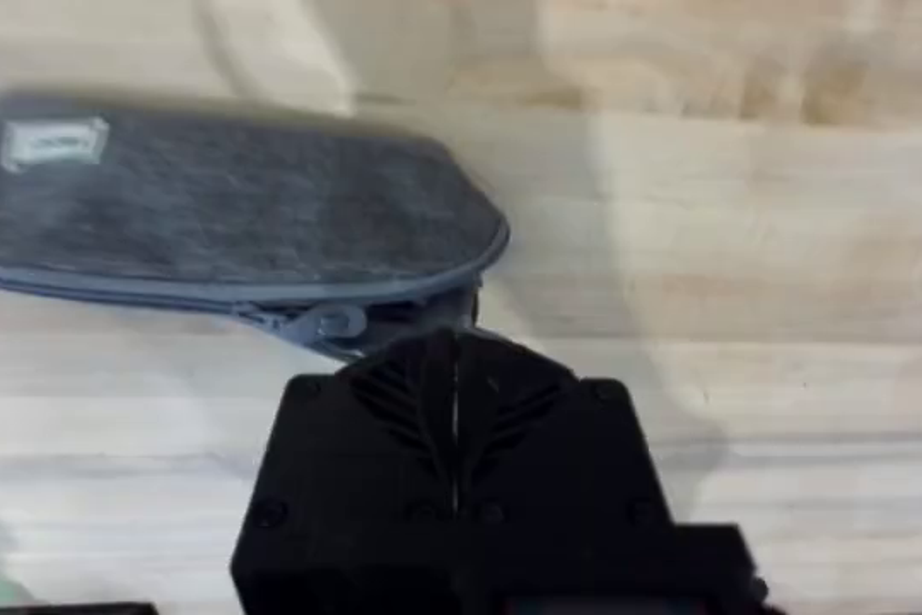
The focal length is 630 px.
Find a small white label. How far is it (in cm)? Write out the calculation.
Pixel: (62, 139)
Endpoints: (1, 147), (105, 142)
Span in pixels = √((105 − 1)² + (147 − 142)²) = 104 px
Physical span ≈ 4.3 cm
Distance from the camera = focal length × physical span / span in pixels = 630 × 4.3 / 104 = 26.0 cm
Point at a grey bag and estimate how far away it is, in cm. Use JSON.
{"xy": [325, 233], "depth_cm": 24.6}
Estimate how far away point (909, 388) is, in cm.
42.5
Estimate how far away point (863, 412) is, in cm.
43.2
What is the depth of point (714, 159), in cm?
32.3
